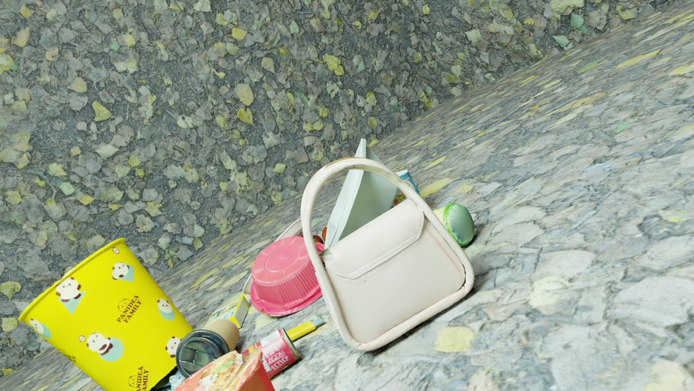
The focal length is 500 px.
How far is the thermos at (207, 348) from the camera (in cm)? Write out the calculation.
Opposite edges: (176, 363), (237, 327)
Actual size across the line of sight ≈ 12.7 cm
Size in pixels = sqrt((237 - 176)^2 + (363 - 327)^2) = 71 px
Distance from the camera = focal length * actual size / size in pixels = 500 * 12.7 / 71 = 89.4 cm
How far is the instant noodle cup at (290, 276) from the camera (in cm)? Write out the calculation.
Opposite edges: (269, 244), (292, 313)
Actual size across the line of sight ≈ 14.7 cm
Size in pixels = sqrt((292 - 269)^2 + (313 - 244)^2) = 73 px
Distance from the camera = focal length * actual size / size in pixels = 500 * 14.7 / 73 = 100.7 cm
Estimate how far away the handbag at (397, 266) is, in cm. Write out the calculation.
Opposite edges: (328, 164), (422, 323)
Actual size across the line of sight ≈ 23.9 cm
Size in pixels = sqrt((422 - 328)^2 + (323 - 164)^2) = 185 px
Distance from the camera = focal length * actual size / size in pixels = 500 * 23.9 / 185 = 64.6 cm
